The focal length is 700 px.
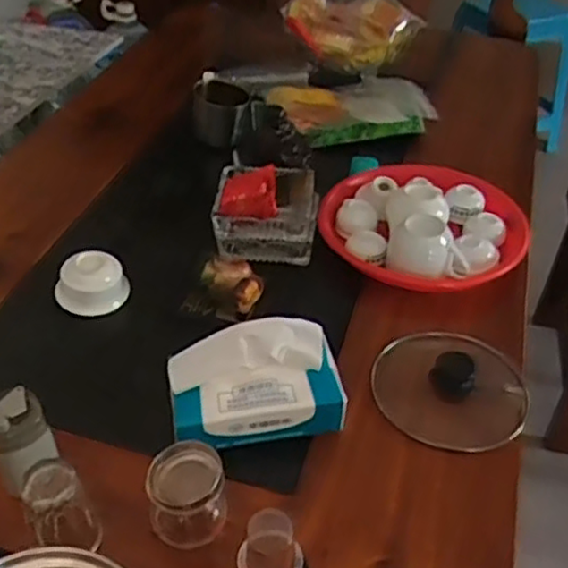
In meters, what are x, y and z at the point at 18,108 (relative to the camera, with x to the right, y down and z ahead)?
(-0.585, -0.386, 1.520)

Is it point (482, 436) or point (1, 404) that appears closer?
point (1, 404)

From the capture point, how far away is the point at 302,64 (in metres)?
1.186

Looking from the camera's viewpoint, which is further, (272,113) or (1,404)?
(272,113)

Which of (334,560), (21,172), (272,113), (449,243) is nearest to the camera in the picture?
(334,560)

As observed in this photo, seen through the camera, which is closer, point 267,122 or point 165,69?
point 267,122

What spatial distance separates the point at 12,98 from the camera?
1535 mm

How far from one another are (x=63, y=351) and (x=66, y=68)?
3.552ft

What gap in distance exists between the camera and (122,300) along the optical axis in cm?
82.3

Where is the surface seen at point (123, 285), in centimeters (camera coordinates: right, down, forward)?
(-19.0, 0.2, 82.6)

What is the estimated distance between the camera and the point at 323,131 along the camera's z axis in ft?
3.512

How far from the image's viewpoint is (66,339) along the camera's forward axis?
2.525 feet

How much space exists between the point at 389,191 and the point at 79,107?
610mm

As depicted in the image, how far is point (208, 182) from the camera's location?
1.052 m

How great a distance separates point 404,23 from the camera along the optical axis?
3.597 feet

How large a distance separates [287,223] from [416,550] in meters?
0.401

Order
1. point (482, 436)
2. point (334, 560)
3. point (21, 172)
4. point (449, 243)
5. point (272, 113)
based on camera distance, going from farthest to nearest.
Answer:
point (21, 172) → point (272, 113) → point (449, 243) → point (482, 436) → point (334, 560)

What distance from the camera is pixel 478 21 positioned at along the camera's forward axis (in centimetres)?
233.0

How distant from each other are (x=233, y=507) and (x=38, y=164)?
0.728 metres

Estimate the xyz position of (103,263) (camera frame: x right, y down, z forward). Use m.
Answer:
(-0.210, -0.024, 0.808)

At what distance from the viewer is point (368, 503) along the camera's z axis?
613 millimetres

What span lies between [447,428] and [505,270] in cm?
21.3

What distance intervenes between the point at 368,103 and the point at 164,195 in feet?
1.191
